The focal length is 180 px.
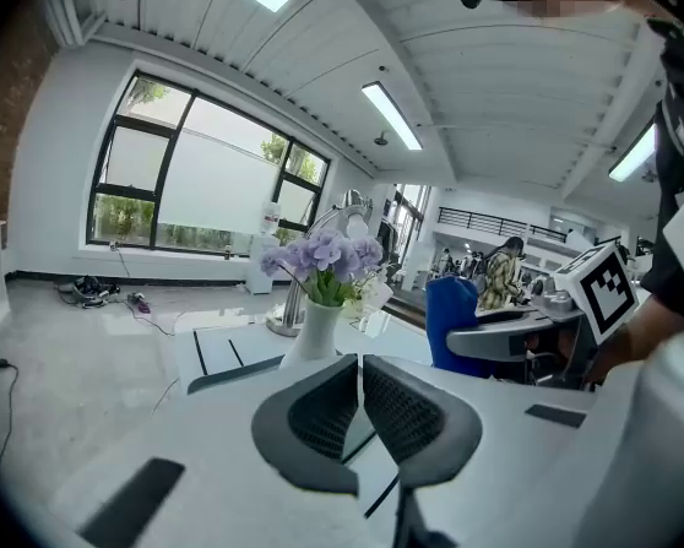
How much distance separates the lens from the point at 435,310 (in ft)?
0.591

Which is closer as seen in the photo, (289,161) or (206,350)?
(206,350)

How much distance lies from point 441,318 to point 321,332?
0.162 m

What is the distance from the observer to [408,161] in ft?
10.506

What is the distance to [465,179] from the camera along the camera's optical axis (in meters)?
2.812

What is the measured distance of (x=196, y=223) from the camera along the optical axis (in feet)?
7.465

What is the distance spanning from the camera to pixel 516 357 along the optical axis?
11.2cm

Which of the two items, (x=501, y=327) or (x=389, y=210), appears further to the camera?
(x=389, y=210)

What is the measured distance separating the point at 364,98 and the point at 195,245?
10.188 feet

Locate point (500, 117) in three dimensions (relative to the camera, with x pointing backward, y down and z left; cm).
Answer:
(-122.7, -176.5, -174.5)

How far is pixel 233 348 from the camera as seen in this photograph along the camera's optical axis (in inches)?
15.72

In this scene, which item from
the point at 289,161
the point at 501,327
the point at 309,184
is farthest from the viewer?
the point at 309,184

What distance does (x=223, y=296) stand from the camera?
2.296 meters

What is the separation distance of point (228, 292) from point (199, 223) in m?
1.083

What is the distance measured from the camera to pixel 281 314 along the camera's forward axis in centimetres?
58.0

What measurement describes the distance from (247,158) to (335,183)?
167.3 centimetres

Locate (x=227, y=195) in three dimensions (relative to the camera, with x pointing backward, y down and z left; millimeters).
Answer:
(-2459, -1157, 1748)

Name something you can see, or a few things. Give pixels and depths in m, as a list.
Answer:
- pot [316,330]: 0.259 m
